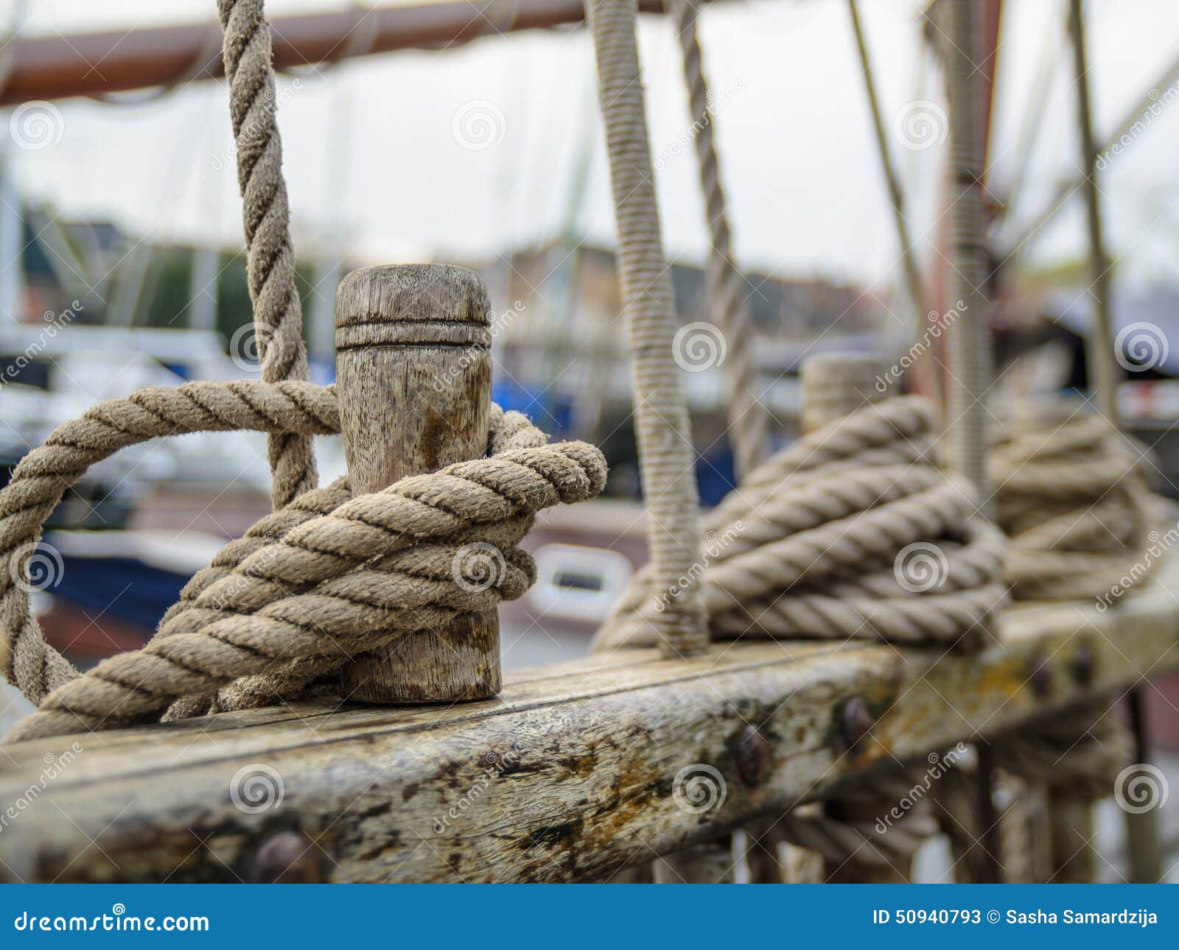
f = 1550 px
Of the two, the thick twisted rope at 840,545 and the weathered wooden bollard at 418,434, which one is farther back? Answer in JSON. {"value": "thick twisted rope"}
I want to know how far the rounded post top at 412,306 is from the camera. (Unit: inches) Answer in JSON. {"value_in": 25.6}
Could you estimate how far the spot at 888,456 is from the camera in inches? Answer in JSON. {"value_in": 36.0}
